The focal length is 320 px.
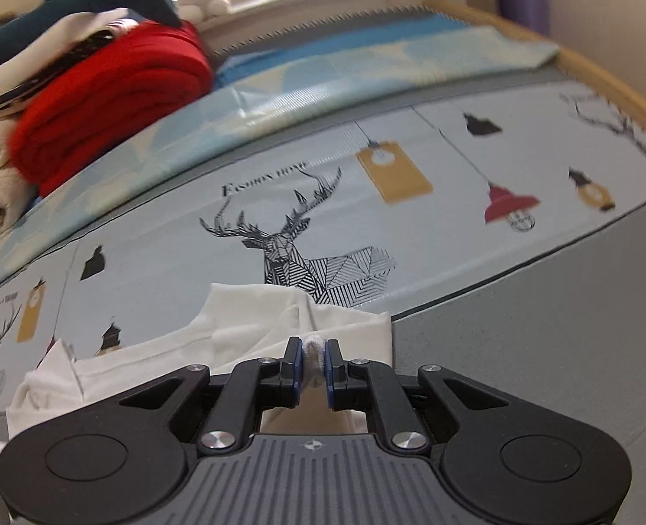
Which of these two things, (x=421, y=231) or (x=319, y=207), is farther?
(x=319, y=207)

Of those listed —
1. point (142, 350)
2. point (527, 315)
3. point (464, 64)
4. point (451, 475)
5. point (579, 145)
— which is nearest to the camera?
point (451, 475)

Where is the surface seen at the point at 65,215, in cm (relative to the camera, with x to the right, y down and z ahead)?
(-54.8, -10.5, 52.4)

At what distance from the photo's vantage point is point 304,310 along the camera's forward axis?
266mm

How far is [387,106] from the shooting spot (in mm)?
480

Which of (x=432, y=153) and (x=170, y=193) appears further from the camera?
(x=170, y=193)

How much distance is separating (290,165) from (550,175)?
0.349 metres

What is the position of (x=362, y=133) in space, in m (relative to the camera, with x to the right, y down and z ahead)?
(0.058, -0.187, 0.443)

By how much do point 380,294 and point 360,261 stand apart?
0.041m

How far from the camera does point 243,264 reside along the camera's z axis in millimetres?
341

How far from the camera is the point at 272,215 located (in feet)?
1.234

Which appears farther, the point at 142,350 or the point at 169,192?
the point at 169,192

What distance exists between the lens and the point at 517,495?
36 mm

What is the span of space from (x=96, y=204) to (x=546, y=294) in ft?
2.286

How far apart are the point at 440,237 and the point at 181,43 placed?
74.3cm

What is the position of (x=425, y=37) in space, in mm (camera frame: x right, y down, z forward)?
(267, -576, 654)

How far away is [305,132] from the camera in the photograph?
47.6 cm

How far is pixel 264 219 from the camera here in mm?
375

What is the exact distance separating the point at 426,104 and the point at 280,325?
424mm

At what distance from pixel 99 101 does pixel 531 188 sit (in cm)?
82.8

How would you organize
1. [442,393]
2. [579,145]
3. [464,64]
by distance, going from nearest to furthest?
[442,393] → [579,145] → [464,64]

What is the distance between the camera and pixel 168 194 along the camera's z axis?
466 millimetres

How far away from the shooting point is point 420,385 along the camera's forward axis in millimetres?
85
